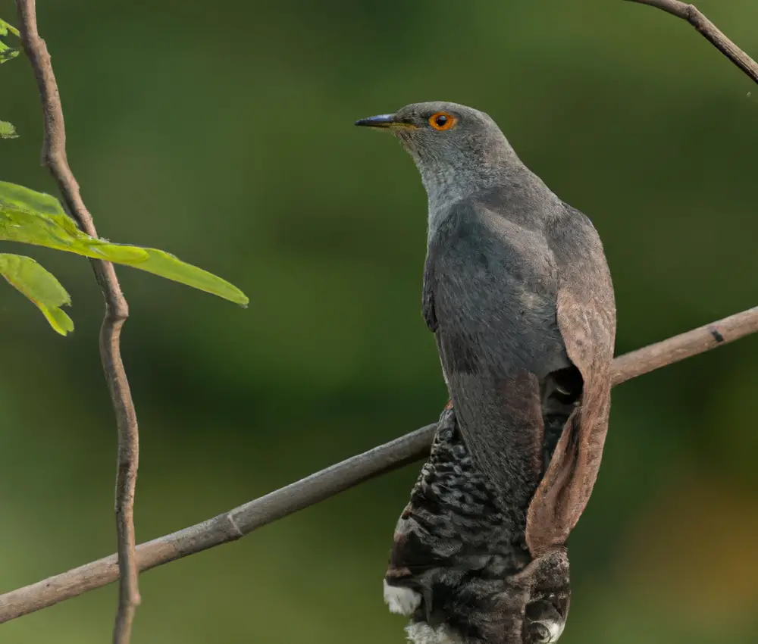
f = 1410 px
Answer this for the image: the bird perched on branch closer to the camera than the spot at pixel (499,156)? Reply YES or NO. YES
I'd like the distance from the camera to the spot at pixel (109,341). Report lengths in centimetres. 44.0 centimetres
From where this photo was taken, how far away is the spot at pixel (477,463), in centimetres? 62.0 centimetres
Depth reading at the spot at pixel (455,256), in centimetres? 65.0 centimetres
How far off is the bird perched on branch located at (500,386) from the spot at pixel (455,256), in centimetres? 7.5 centimetres
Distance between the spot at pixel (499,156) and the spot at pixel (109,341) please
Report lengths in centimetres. 32.6 centimetres
